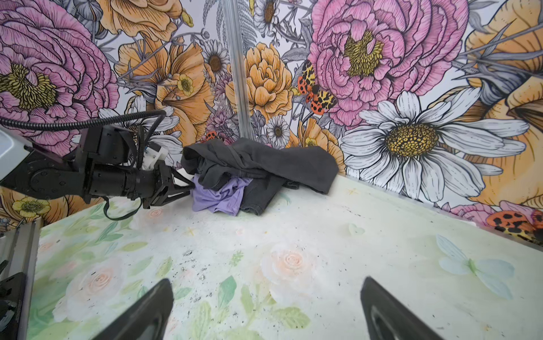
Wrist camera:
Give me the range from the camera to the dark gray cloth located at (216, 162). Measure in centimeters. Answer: About 49.2 centimeters.
